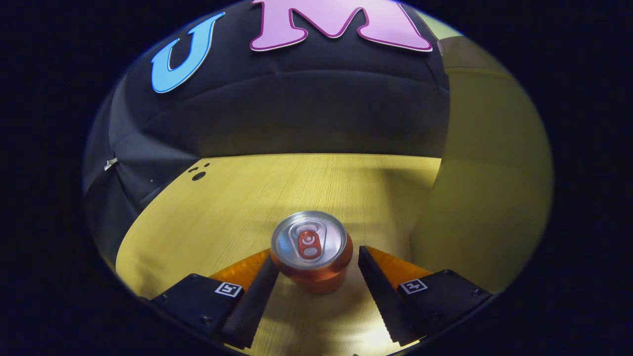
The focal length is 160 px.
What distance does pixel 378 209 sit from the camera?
0.260 meters

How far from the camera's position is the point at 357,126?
0.343 metres

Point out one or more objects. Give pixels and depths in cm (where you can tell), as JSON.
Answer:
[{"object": "bin", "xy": [487, 198]}, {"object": "can", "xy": [312, 250], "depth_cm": 9.6}, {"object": "desk", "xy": [237, 198], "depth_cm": 32.0}]

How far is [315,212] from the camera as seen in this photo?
0.118m

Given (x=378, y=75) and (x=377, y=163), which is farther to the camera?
(x=377, y=163)

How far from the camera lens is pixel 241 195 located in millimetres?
327

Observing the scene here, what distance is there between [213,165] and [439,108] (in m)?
0.709

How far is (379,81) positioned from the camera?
230 mm

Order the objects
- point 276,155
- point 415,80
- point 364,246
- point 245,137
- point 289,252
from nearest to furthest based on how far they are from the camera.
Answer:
point 289,252 → point 364,246 → point 415,80 → point 245,137 → point 276,155

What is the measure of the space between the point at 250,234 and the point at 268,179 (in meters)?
0.171

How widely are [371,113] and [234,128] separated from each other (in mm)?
363

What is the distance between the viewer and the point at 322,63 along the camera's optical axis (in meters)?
0.216

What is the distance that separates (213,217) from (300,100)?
33.7cm

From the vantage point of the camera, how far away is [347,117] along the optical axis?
1.066 ft

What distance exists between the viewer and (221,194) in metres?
0.335

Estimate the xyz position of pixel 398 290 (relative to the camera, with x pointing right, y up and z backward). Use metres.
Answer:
(0.048, -0.071, -0.061)

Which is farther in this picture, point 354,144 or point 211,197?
point 354,144

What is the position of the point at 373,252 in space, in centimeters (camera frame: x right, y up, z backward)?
(5.1, -7.1, -12.2)
